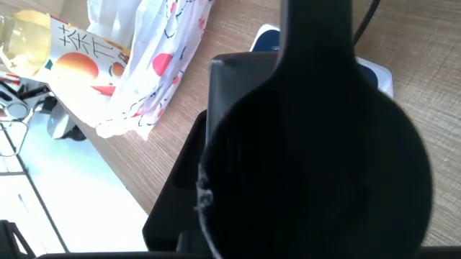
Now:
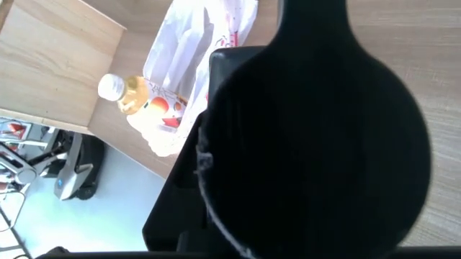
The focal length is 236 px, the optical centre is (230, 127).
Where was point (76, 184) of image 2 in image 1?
[69, 125]
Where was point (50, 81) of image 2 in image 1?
out of view
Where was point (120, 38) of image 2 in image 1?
out of view
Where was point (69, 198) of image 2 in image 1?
[62, 137]
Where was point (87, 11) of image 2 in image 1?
out of view
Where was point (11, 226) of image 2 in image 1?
[16, 153]
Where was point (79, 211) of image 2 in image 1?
[73, 151]
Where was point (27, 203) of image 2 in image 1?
[29, 133]
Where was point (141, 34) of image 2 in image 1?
out of view
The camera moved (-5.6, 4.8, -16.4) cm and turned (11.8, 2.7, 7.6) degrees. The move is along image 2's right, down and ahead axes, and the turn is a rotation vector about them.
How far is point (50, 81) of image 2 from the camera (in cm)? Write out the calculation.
In image 1: out of view, so can't triangulate
Depth ≈ 61.8 cm
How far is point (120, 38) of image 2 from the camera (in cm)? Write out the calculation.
In image 1: out of view, so can't triangulate
Depth ≈ 72.0 cm
